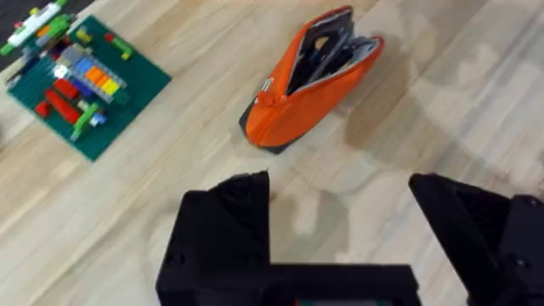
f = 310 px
In camera coordinates, the point at [438, 89] has a depth of 49.8 centimetres.
In camera coordinates, the point at [399, 88] has a depth of 49.2 centimetres.
In camera coordinates, the point at [19, 117] has a depth of 42.7 centimetres.
In camera coordinates, the point at [104, 144] has a depth of 42.7 centimetres.
In camera coordinates, the point at [161, 127] has a depth of 44.3 centimetres.
In camera coordinates, the point at [80, 151] has a depth of 42.2 centimetres.
